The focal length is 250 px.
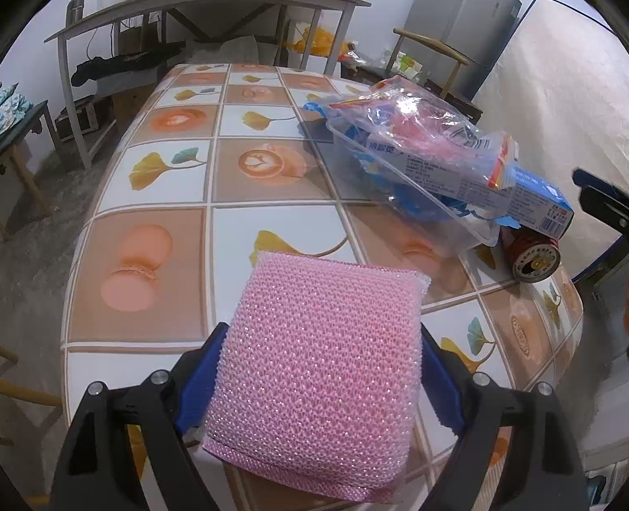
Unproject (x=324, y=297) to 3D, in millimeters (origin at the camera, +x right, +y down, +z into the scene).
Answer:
(3, 15, 87)

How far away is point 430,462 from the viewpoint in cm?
9.8

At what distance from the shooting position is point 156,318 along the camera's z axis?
113mm

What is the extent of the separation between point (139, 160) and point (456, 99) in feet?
5.247

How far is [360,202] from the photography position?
8.30 inches

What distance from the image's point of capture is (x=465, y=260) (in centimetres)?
20.3

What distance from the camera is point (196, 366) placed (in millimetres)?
73

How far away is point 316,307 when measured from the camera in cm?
8.5

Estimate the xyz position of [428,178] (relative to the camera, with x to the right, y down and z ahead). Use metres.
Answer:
(0.089, -0.061, 0.176)

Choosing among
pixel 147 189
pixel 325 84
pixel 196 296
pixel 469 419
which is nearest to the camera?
pixel 469 419

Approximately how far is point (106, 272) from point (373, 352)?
0.156 meters

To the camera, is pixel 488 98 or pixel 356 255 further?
pixel 488 98

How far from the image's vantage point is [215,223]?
0.160m

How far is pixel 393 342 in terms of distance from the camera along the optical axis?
0.254 ft

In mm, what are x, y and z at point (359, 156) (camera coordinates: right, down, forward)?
(36, -81, 191)

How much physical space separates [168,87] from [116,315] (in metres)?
0.401

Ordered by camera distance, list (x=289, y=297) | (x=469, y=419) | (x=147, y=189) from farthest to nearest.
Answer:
(x=147, y=189) → (x=289, y=297) → (x=469, y=419)

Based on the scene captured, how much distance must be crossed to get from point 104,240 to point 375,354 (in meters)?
0.177

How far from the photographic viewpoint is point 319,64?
140.3cm

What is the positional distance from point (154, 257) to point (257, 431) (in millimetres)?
119

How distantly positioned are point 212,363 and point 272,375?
2.3cm

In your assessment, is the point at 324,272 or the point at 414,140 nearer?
the point at 324,272

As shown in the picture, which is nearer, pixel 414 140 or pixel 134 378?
pixel 134 378
